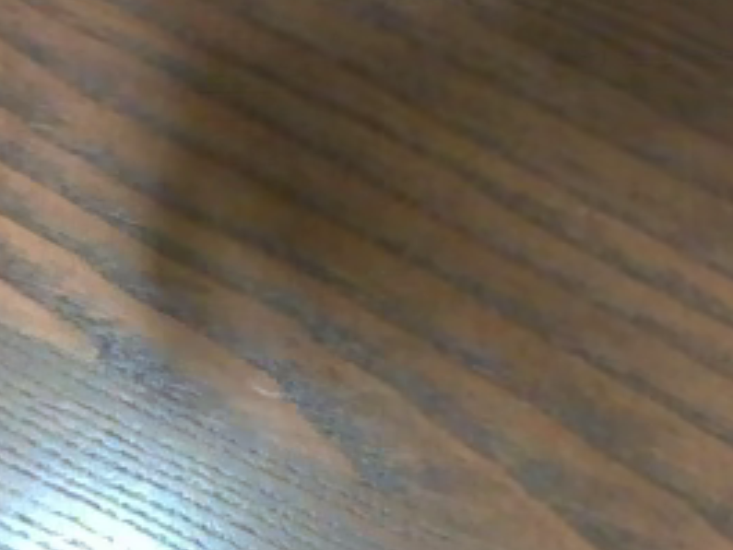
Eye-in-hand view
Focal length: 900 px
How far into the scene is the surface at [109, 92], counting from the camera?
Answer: 18.9 centimeters
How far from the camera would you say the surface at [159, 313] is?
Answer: 18.9 centimeters
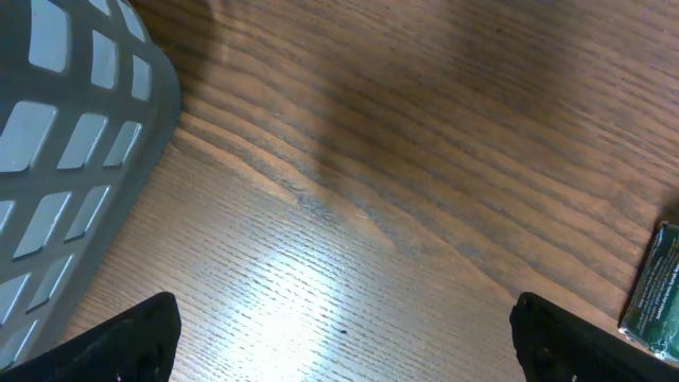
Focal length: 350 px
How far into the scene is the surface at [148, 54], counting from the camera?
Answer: 14.7 centimeters
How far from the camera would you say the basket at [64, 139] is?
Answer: 11.1 centimeters
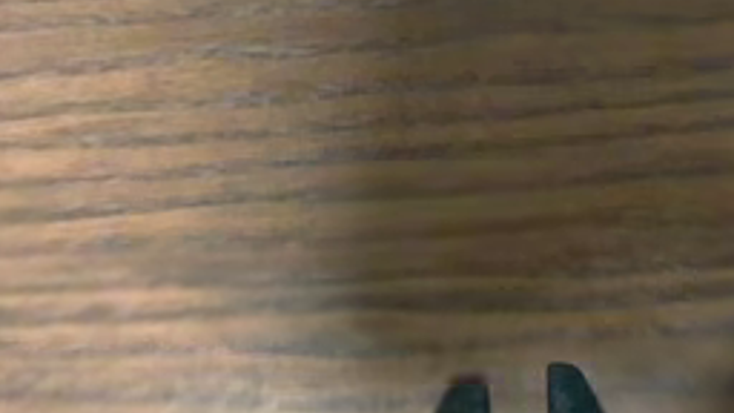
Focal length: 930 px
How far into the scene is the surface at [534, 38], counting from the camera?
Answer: 14.8 centimeters
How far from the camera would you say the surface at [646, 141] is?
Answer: 14.3 centimeters
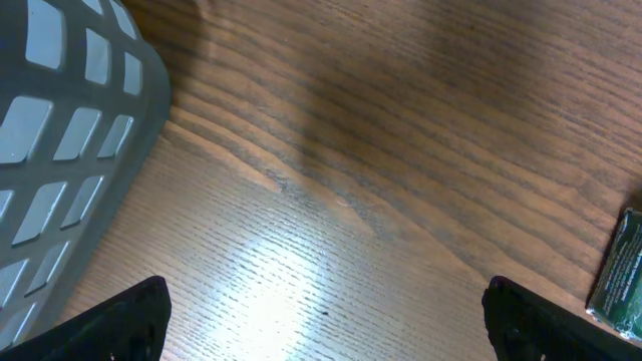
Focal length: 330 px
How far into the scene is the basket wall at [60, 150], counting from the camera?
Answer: 12.3 centimeters
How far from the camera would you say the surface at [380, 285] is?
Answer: 19.5 centimeters
